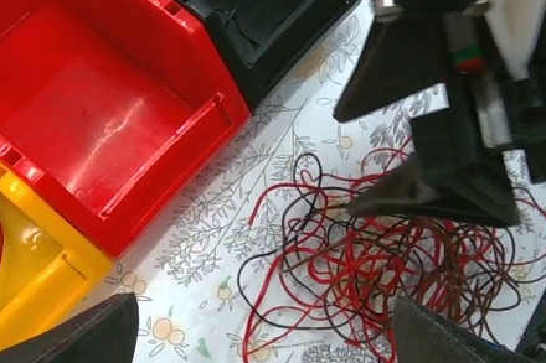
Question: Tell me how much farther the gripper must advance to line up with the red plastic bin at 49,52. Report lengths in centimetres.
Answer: 22.4 cm

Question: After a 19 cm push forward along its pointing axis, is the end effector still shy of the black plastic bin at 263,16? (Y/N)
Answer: Y

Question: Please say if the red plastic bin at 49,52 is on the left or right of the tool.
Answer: left

